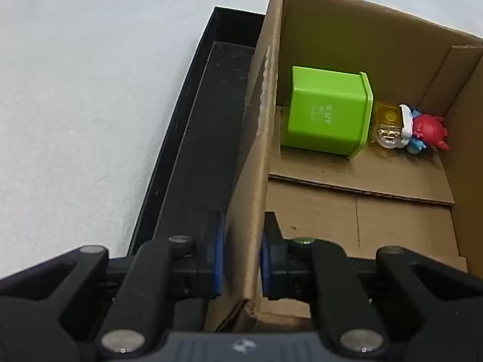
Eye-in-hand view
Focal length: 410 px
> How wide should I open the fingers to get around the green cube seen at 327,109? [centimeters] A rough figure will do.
5 centimeters
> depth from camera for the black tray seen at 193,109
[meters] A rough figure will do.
Estimated at 0.29 meters.
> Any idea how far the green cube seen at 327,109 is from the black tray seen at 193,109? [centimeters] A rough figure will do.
Just about 10 centimeters.
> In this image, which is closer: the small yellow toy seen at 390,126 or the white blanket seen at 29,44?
The small yellow toy, by the look of it.
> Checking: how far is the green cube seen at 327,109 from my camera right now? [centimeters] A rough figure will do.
23 centimeters from the camera.
